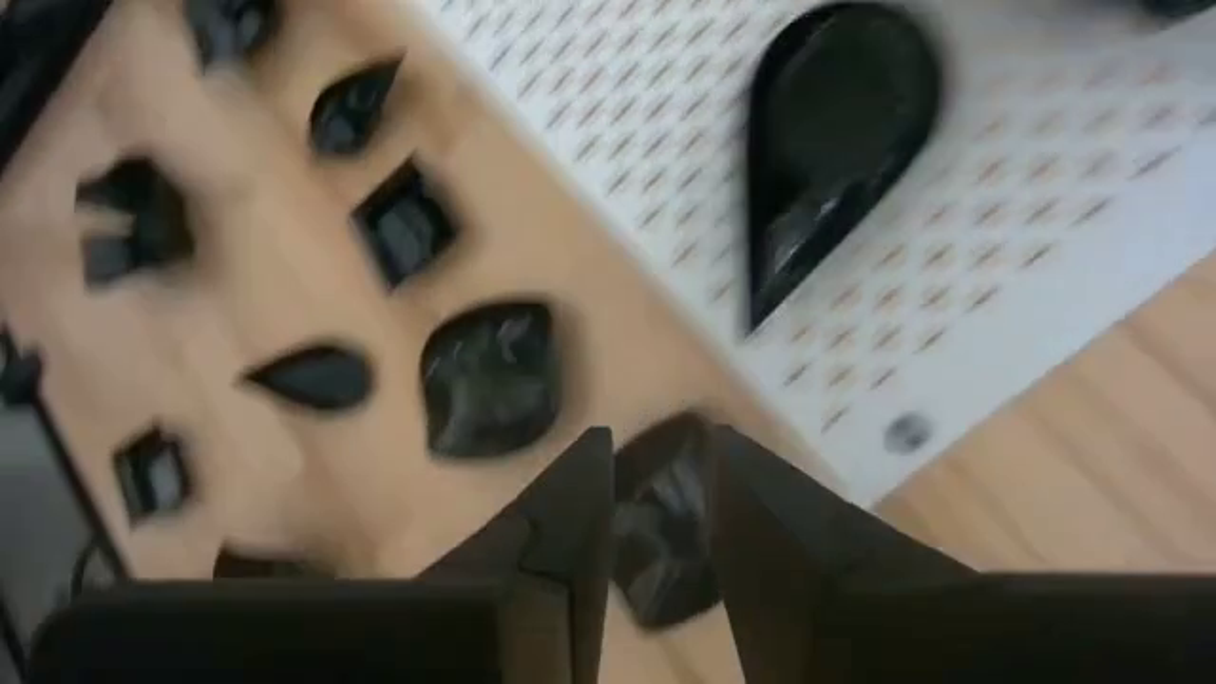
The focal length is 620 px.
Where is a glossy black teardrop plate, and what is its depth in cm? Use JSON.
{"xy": [846, 88], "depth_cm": 16.1}
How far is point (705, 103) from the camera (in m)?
0.18
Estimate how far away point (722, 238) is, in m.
0.18
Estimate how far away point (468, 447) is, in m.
0.34
